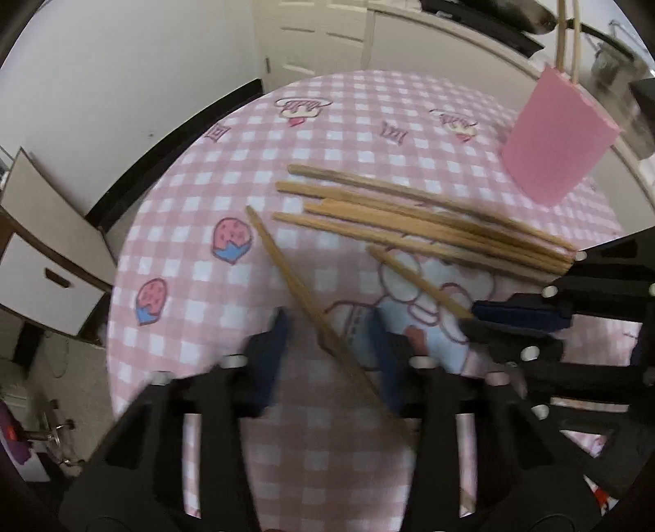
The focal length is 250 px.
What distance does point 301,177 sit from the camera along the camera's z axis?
0.165 meters

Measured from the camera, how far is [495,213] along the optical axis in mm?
155

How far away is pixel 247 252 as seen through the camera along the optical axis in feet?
0.458

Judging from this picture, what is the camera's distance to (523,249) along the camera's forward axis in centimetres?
14.1

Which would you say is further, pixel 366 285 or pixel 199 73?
pixel 199 73

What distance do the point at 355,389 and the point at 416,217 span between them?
0.340 ft

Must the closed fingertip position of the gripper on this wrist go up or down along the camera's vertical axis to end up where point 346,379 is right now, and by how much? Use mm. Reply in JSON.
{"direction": "down", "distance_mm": 26}

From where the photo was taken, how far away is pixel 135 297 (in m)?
0.124

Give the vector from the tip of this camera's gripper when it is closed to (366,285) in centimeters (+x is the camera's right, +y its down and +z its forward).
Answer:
(2.0, -1.8, 0.2)

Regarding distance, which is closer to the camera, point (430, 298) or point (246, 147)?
point (430, 298)

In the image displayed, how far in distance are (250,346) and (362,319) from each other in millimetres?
59

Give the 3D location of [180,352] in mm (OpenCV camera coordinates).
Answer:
(-81, 54, 113)

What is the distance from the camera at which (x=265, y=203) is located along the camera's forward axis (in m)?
0.155

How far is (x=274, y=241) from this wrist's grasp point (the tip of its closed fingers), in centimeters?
5.3

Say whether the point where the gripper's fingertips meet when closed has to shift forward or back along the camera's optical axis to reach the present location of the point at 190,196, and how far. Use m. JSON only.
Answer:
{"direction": "forward", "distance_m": 0.027}

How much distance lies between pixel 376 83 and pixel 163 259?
265mm

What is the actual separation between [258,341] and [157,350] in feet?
0.247

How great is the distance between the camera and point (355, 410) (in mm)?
105

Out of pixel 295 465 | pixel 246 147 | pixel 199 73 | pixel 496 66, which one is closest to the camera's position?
pixel 295 465

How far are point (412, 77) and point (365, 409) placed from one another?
1.105 feet

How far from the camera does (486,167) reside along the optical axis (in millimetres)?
177

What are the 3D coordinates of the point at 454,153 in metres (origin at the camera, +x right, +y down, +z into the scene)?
(0.104, -0.084, 0.182)

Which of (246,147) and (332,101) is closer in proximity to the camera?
(246,147)

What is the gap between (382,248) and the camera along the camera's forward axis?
14.3 centimetres

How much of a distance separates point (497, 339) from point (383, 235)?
0.277 feet

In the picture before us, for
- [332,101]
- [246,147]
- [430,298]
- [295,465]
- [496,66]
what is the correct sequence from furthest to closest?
1. [496,66]
2. [332,101]
3. [246,147]
4. [430,298]
5. [295,465]

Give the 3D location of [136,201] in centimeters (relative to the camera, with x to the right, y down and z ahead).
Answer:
(-100.6, -27.1, 102.0)
